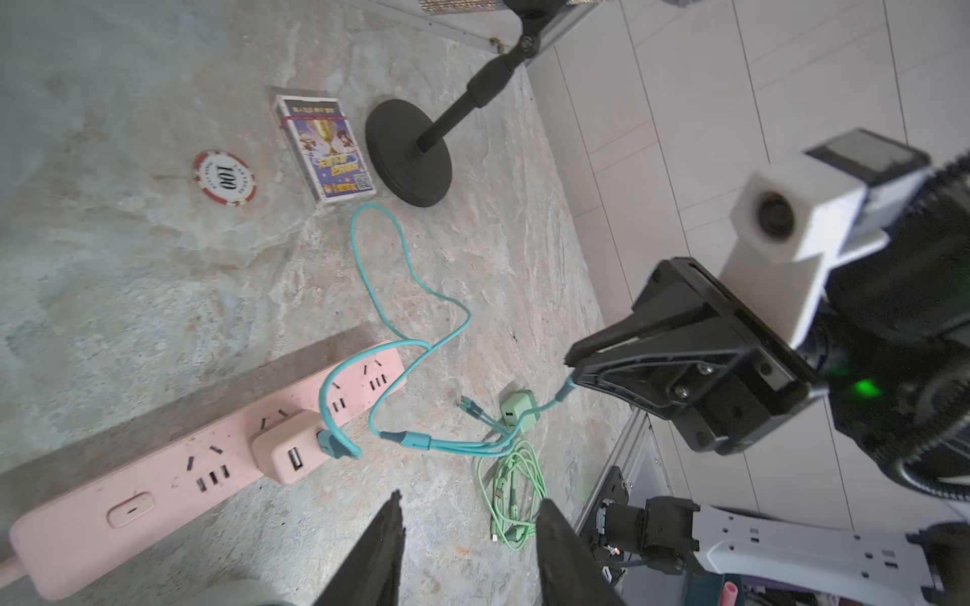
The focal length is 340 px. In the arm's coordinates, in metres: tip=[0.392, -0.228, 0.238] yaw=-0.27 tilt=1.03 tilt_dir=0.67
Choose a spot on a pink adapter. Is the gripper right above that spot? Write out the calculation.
Pink adapter: at (288, 453)
Spot straight below the gripper: (292, 469)
Gap right in the image ≈ -0.003 m
Gap up in the image ≈ 0.008 m
Image right, in the arm's axes = (cos(yaw), sin(yaw)) = (cos(-0.27), sin(-0.27)) = (0.964, -0.267)
Image up, in the arm's axes = (-sin(yaw), cos(yaw)) = (0.267, 0.964)
Move = gap right × image right + gap up × image up = -0.003 × (0.964, -0.267) + 0.008 × (0.267, 0.964) = (-0.001, 0.009) m
Target = tip + move = (0.392, -0.228) + (-0.001, 0.009) = (0.391, -0.219) m
Distance to move = √((-0.001)² + 0.009²) = 0.009 m
Lined up (within 0.02 m)? 0.009 < 0.02, so yes
